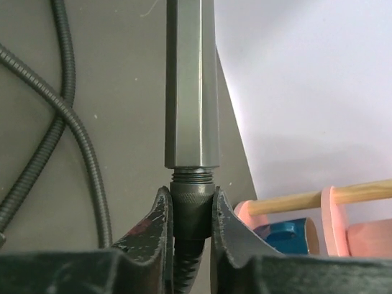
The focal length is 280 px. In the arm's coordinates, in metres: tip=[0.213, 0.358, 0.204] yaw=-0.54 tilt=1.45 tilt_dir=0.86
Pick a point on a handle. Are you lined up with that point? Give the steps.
Handle: pixel (191, 75)
Spot straight below the gripper: (16, 235)
Gap right in the image ~ -0.040 m (measured in the arm's xy plane; from this camera angle, the point appears right of the landing spot)
Gap up in the image ~ 0.039 m
Image right, in the arm's axes = (cos(yaw), sin(yaw)) = (cos(-0.54), sin(-0.54)) = (0.858, -0.514)
Image up, in the arm's axes = (-sin(yaw), cos(yaw)) = (0.514, 0.858)
Move = gap right * image right + gap up * image up = -0.040 * (0.858, -0.514) + 0.039 * (0.514, 0.858) = (-0.014, 0.054) m
New position = tip + move = (0.213, 0.358) + (-0.014, 0.054) = (0.199, 0.412) m
Length of the move = sqrt((-0.014)**2 + 0.054**2) = 0.056 m
Lined up (within 0.02 m)? 0.056 >= 0.02, so no
